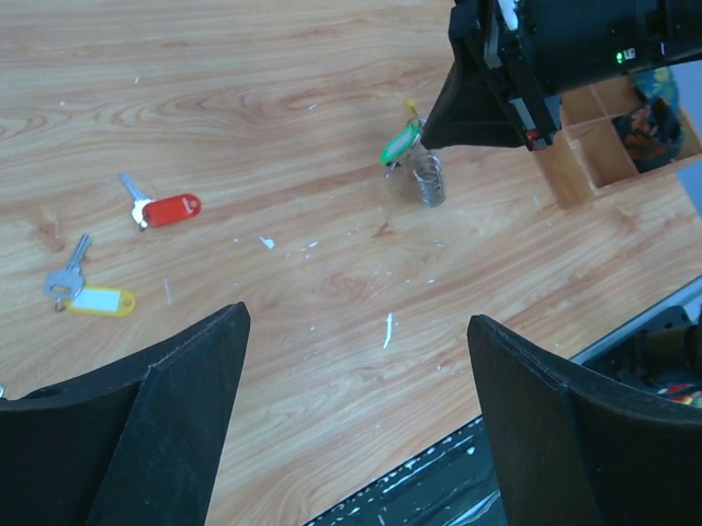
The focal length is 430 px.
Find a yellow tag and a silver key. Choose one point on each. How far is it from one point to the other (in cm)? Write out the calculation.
Yellow tag: pixel (95, 300), depth ≈ 32.5 cm
Silver key: pixel (64, 284), depth ≈ 32.0 cm
Difference in the image plane ≈ 2.5 cm
Depth difference = 32.5 - 32.0 = 0.5 cm
Straight-line distance = √(difference in the image plane² + depth difference²) = √(2.5² + 0.5²) = 2.5 cm
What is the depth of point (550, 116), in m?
0.24
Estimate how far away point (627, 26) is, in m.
0.20
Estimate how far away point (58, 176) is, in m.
0.34
